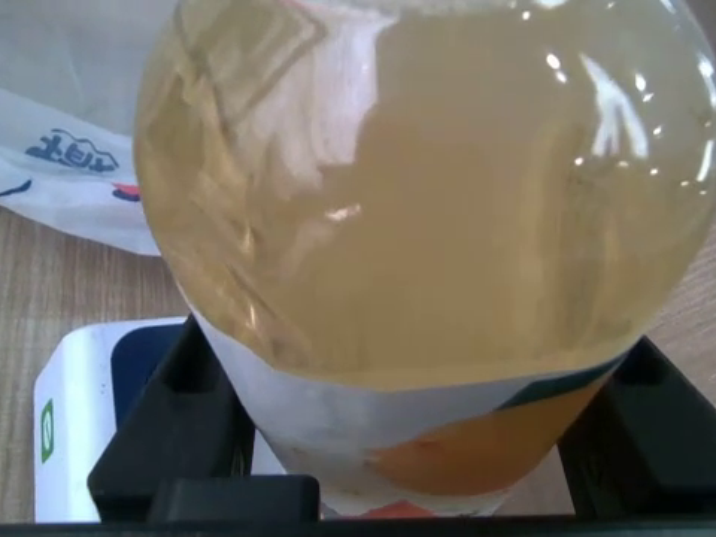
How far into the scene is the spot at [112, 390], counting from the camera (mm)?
The photo places the spot at [112, 390] at a depth of 145 mm.
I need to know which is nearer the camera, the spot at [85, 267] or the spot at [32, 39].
Of the spot at [85, 267] and the spot at [32, 39], nearest the camera position is the spot at [85, 267].
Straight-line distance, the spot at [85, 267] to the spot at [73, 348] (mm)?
The vector from the spot at [85, 267] to the spot at [73, 348] has a length of 81 mm.
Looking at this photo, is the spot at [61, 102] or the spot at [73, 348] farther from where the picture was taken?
Given the spot at [61, 102] and the spot at [73, 348], the farther one from the lens is the spot at [61, 102].
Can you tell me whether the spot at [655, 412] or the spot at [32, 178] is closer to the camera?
In the comparison between the spot at [655, 412] and the spot at [32, 178], the closer to the camera is the spot at [655, 412].
